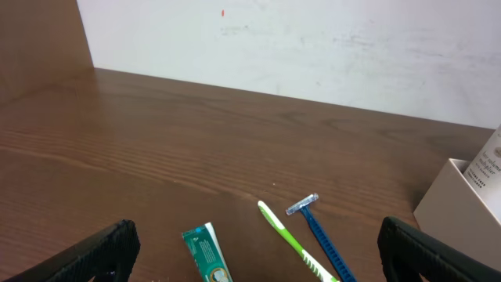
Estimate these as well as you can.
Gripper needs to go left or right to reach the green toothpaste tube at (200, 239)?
Left, I think.
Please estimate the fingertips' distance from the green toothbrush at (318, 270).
About 18.7 cm.
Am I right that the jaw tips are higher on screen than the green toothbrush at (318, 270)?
Yes.
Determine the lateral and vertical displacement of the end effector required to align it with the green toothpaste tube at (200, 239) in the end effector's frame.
The gripper should go 5.3 cm left and 13.5 cm down.
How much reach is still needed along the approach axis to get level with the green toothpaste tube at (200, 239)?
12.1 cm in the pointing direction.
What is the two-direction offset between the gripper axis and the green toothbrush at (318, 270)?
The alignment correction needed for the green toothbrush at (318, 270) in gripper coordinates is 6.5 cm right and 14.8 cm down.
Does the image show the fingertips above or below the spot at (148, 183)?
The fingertips appear below the spot at (148, 183) in the image.
